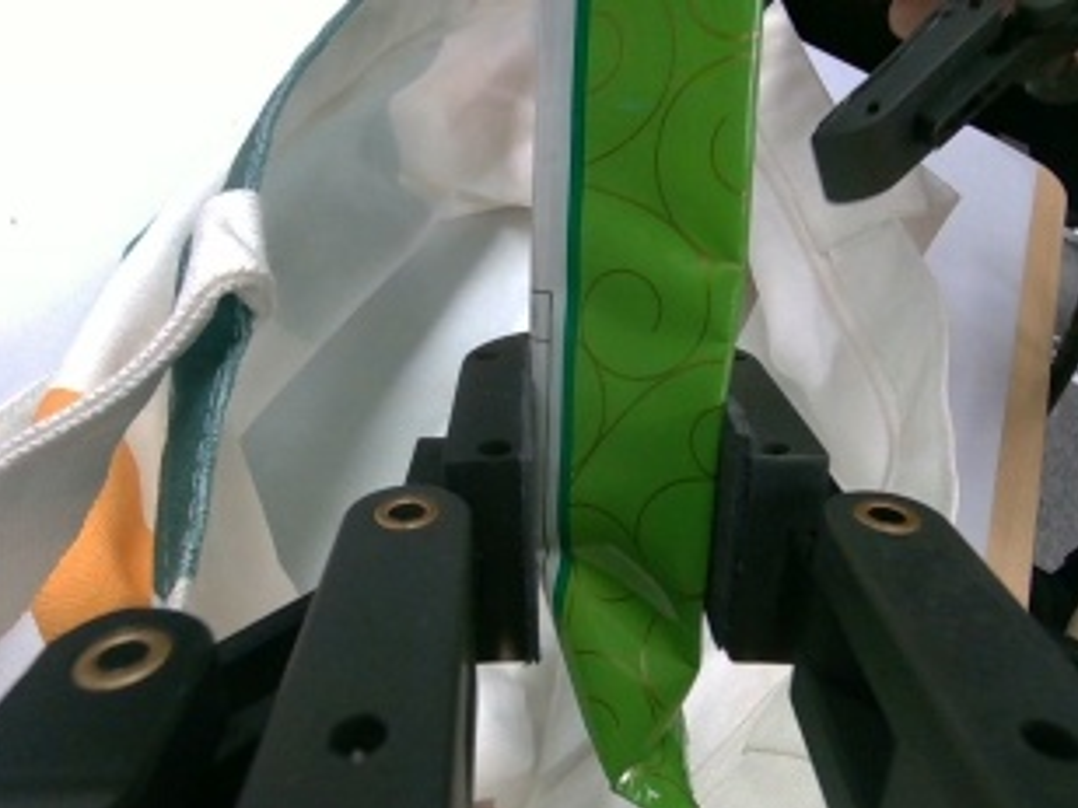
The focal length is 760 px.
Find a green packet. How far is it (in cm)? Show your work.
Position in the image: (649, 236)
Edge pixels: (548, 410), (720, 418)
Apparent span = sqrt((720 - 548)**2 + (418 - 410)**2) = 172 px
Real span ~ 2.0 cm
Depth = focal length * real span / apparent span = 760 * 2.0 / 172 = 8.8 cm
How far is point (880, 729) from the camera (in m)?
0.072
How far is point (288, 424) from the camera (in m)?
0.248
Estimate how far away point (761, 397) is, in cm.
9.4
